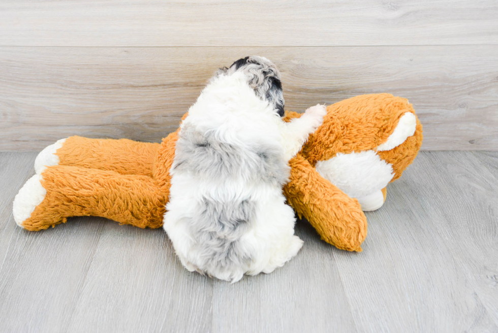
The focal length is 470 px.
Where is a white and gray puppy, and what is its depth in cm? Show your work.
Location: (237, 174)
Endpoints: (221, 279), (253, 56)
Size in the image = √((253 − 221)² + (279 − 56)²) = 225 px
Physical size ≈ 27.7 cm
Distance from the camera = focal length × physical size / size in the image = 470 × 27.7 / 225 = 57.9 cm
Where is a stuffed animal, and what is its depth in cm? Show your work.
Location: (312, 185)
Endpoints: (19, 191), (415, 154)
Size in the image = √((415 − 19)² + (191 − 154)²) = 398 px
Physical size ≈ 54.2 cm
Distance from the camera = focal length × physical size / size in the image = 470 × 54.2 / 398 = 64.0 cm
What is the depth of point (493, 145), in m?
0.852
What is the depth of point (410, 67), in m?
0.759
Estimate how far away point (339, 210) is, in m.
0.610
